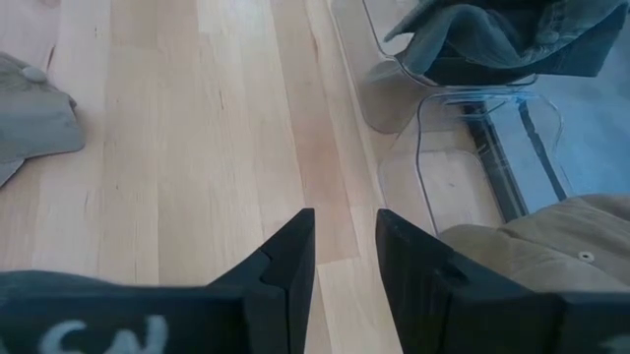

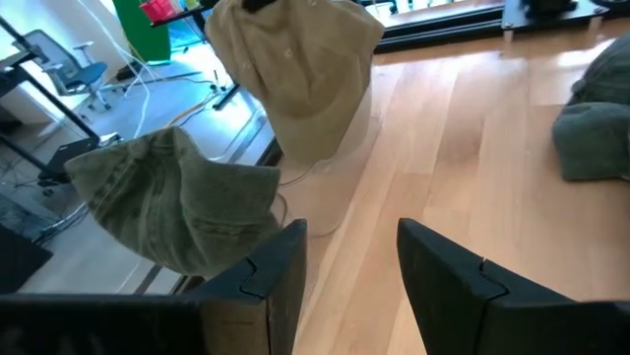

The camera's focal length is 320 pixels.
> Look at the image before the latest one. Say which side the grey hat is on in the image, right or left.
left
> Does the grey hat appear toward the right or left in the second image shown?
right
